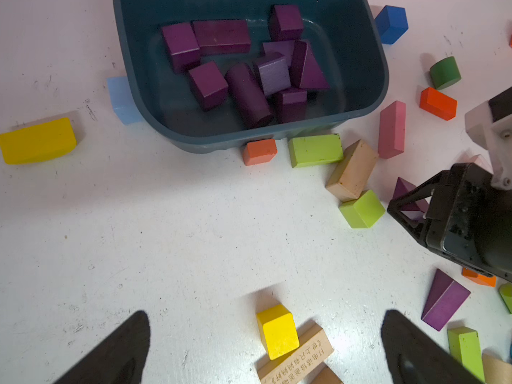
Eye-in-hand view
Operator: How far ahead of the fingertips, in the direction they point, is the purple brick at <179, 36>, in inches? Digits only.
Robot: 8.1
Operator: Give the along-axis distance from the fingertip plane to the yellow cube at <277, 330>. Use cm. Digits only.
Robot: 7.5
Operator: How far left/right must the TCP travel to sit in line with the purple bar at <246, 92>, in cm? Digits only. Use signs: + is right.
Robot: -1.9
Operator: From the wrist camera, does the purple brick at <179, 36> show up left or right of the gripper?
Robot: left
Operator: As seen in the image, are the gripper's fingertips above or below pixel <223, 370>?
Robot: Above.
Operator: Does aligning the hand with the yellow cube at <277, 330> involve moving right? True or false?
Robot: True.
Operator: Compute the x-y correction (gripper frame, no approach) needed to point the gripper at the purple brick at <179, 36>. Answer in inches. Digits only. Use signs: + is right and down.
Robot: [-3.2, -4.2]
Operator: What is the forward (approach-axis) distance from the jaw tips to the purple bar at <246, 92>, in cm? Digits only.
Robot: 19.6
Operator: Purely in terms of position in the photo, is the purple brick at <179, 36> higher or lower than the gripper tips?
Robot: Higher.
